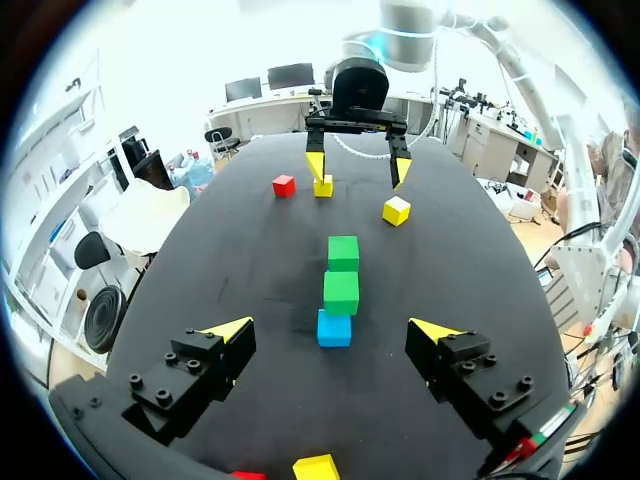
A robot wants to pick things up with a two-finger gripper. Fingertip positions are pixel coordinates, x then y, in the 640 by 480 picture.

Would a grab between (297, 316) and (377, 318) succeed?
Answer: Yes

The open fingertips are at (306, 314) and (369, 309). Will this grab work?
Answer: Yes

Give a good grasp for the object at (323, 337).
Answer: [[308, 313], [368, 313]]

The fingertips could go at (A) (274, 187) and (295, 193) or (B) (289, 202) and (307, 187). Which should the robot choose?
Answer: A

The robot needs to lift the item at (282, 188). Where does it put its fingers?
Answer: [[272, 193], [297, 187]]

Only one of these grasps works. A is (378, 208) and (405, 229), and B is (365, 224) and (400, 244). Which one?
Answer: A

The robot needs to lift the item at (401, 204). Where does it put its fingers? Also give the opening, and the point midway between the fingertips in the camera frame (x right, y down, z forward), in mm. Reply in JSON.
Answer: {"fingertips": [[381, 206], [411, 225]], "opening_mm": 62, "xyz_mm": [107, -46, 326]}

